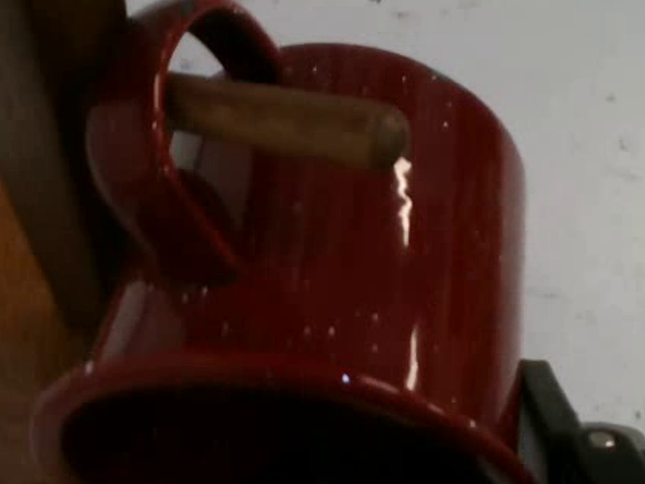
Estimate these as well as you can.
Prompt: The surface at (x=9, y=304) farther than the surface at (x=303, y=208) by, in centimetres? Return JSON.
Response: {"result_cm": 13.2}

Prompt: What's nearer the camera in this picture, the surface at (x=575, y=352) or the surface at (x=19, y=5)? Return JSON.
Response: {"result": "surface at (x=19, y=5)"}

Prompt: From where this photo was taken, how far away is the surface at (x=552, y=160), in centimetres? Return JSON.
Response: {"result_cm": 34.2}

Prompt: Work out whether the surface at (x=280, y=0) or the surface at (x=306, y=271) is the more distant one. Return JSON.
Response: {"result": "surface at (x=280, y=0)"}

